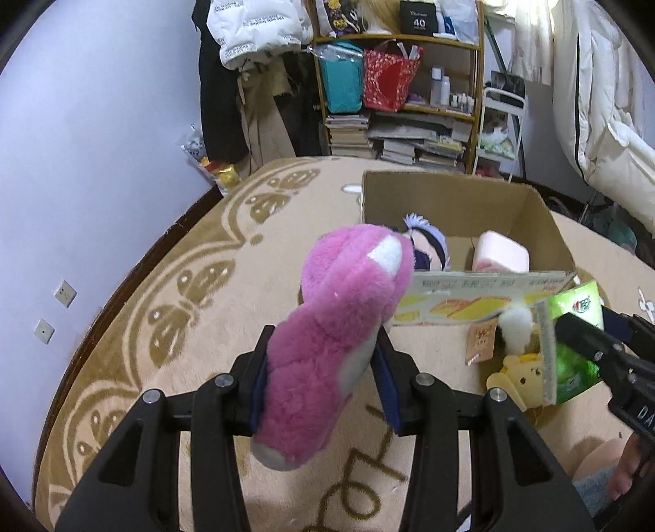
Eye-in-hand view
* **the spot at pixel <249, 251> depth estimate:** 37.4 centimeters.
* **the spot at pixel <222, 89> depth estimate:** 77.0 centimeters.
* **the spot at pixel <344, 91> depth estimate:** 83.7 centimeters.
* **the spot at pixel <524, 374> depth estimate:** 17.5 centimeters.
* **the spot at pixel <321, 479> depth estimate:** 17.6 centimeters.
* **the spot at pixel <178, 140> depth estimate:** 92.5 centimeters.
